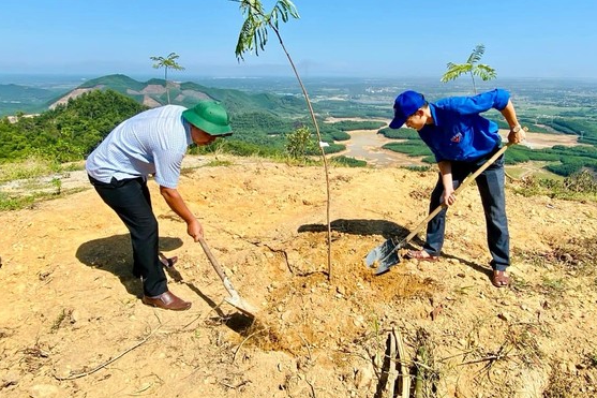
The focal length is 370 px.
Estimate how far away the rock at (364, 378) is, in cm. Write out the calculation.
Opposite edges: (363, 365), (363, 387)
Real size ≈ 14.0 cm
Size in the image = 387 - 365 = 22 px
Depth = focal length · real size / size in the image = 370 · 14.0 / 22 = 235.5 cm
